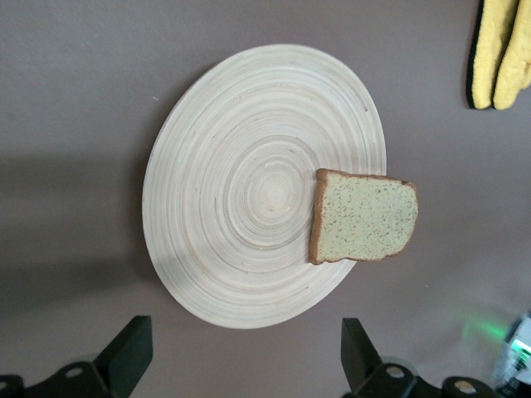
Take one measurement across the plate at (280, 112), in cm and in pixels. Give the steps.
Physical size ≈ 29.0 cm
Edges: (214, 323), (307, 47)
Apparent size = √((307 − 214)² + (323 − 47)²) = 291 px
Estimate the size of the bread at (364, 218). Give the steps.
Physical size ≈ 10.5 cm
Edges: (360, 259), (369, 176)
Apparent size = √((369 − 360)² + (259 − 176)²) = 83 px
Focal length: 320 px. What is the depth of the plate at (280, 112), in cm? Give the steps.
Depth = focal length × physical size ÷ apparent size = 320 × 29.0 ÷ 291 = 31.9 cm
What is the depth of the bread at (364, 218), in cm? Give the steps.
Depth = focal length × physical size ÷ apparent size = 320 × 10.5 ÷ 83 = 40.5 cm
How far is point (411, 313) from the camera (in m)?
0.619
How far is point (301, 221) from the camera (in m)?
0.390
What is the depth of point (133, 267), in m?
0.303
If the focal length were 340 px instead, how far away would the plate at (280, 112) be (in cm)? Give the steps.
Depth = focal length × physical size ÷ apparent size = 340 × 29.0 ÷ 291 = 33.9 cm
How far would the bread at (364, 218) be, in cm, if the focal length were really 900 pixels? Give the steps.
Depth = focal length × physical size ÷ apparent size = 900 × 10.5 ÷ 83 = 113.9 cm
